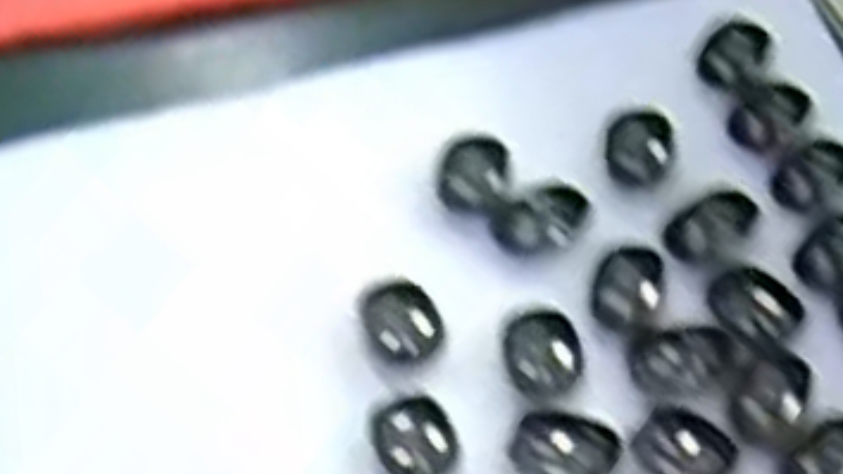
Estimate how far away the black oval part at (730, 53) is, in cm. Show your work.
Endpoints: (698, 53), (769, 53)
Real span ≈ 2.1 cm
Apparent span = 769 - 698 = 71 px
Focal length ≈ 1650 px
Distance from the camera = focal length · real span / apparent span = 1650 · 2.1 / 71 = 48.8 cm
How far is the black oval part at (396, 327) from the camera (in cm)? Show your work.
Endpoints: (401, 279), (401, 365)
Real span ≈ 2.2 cm
Apparent span = 365 - 279 = 86 px
Distance from the camera = focal length · real span / apparent span = 1650 · 2.2 / 86 = 42.2 cm
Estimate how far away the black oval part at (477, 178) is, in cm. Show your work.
Endpoints: (473, 134), (473, 213)
Real span ≈ 2.2 cm
Apparent span = 213 - 134 = 79 px
Distance from the camera = focal length · real span / apparent span = 1650 · 2.2 / 79 = 45.9 cm
